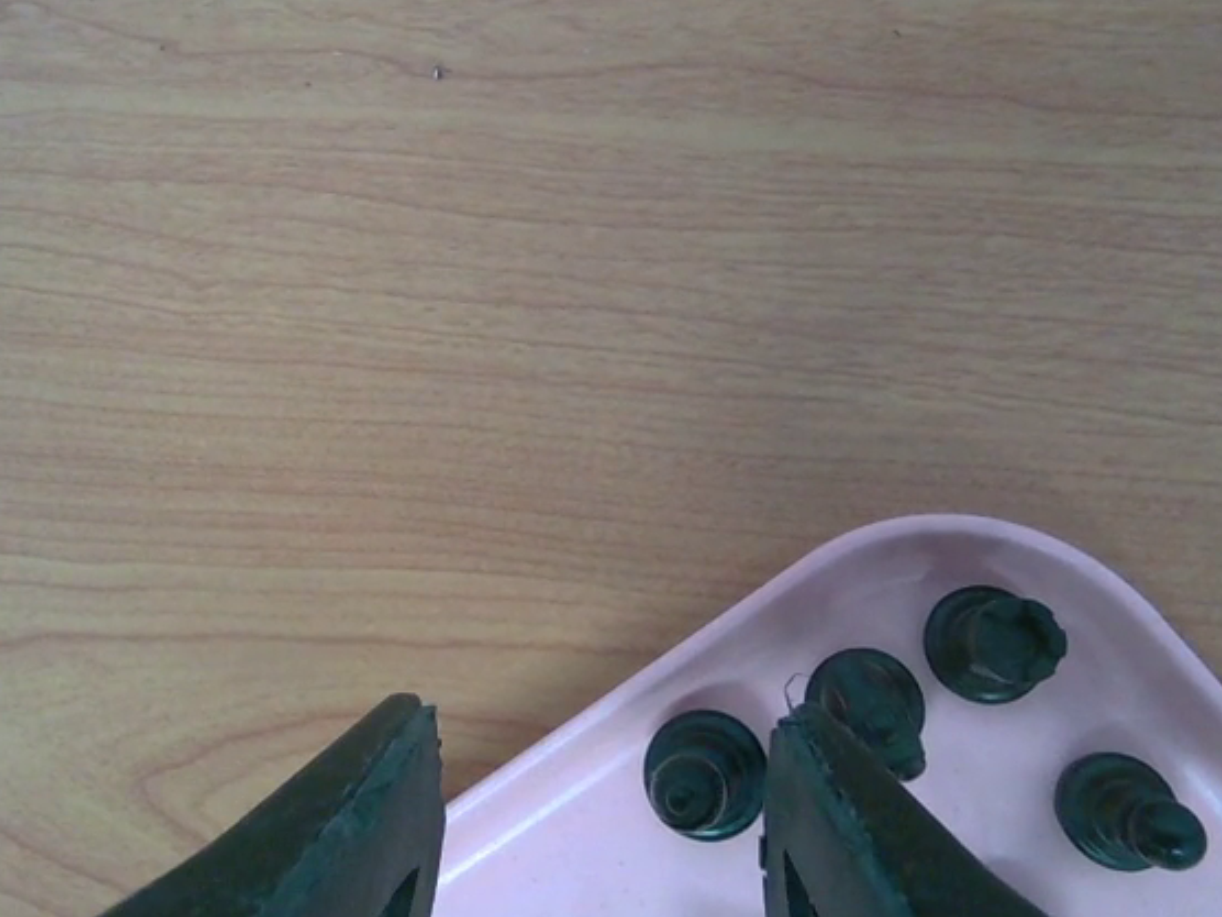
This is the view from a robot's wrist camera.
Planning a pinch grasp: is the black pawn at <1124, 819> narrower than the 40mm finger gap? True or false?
true
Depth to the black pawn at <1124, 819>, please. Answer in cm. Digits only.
11.2
